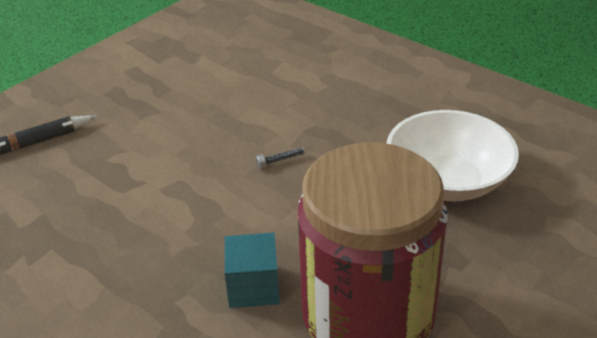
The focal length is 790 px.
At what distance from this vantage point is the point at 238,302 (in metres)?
0.50

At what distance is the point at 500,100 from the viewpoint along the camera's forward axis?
2.192 ft

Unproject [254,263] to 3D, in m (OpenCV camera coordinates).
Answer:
(-0.027, 0.059, 0.486)

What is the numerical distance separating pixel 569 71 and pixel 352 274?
1526 millimetres

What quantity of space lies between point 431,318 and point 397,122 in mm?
224

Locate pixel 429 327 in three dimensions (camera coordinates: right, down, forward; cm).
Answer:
(7.7, 9.4, 46.6)

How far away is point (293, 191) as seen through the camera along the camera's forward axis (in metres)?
0.59

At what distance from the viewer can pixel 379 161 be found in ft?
1.44

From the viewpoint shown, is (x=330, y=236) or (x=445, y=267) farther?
(x=445, y=267)

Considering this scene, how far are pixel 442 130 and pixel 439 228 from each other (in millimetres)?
201

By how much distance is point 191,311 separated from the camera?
50.1 cm

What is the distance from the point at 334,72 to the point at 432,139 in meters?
0.14

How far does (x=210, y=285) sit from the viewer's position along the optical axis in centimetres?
51.7

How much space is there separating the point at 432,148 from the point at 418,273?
20.6 cm

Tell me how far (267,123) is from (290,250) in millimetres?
148

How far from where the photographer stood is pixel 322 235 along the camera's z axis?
0.42 meters

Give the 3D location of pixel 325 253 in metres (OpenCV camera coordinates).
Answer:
(0.014, 0.044, 0.414)

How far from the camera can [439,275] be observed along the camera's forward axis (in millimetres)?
449

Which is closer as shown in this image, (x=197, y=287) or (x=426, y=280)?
(x=426, y=280)

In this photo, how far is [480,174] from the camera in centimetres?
58.9
